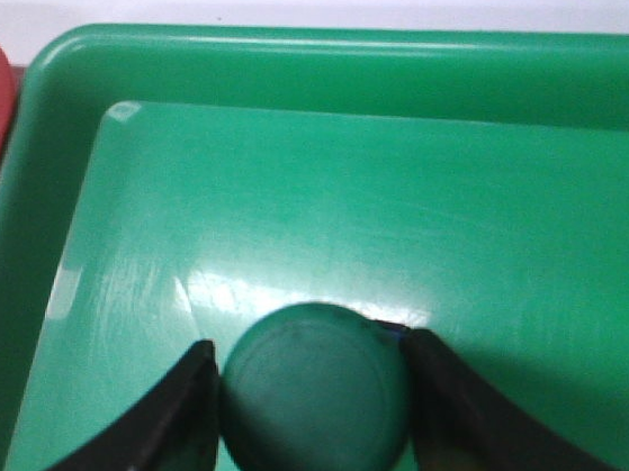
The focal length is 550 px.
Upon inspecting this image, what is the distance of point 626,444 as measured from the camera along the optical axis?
0.15 meters

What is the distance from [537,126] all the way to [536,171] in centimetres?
1.5

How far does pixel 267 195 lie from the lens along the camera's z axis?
0.20m

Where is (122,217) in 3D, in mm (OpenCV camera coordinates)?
(-73, -7, 210)

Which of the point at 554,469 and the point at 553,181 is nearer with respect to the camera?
the point at 554,469

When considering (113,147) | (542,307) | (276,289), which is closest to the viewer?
(542,307)

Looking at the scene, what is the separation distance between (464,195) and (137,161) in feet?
0.40

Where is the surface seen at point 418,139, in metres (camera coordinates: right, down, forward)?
(0.035, -0.033, 0.188)

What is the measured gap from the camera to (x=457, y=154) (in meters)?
0.18

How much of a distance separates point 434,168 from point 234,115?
0.08 meters

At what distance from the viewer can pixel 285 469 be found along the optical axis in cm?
9.6

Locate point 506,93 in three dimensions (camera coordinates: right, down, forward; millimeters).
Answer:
(60, -44, 173)

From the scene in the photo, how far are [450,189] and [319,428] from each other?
0.11 meters

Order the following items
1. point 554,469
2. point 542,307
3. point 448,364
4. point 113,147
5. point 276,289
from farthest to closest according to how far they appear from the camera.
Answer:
point 113,147, point 276,289, point 542,307, point 448,364, point 554,469

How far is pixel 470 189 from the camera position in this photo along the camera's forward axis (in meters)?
0.18

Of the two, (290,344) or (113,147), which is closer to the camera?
(290,344)

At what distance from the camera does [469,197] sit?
0.18 m

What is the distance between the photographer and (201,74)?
196 millimetres

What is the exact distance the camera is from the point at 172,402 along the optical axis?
8.7 cm

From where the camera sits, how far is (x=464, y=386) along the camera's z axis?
0.09 m

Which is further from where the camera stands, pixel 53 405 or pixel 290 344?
pixel 53 405

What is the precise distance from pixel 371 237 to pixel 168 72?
9.5 cm

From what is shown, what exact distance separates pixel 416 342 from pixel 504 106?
101 mm
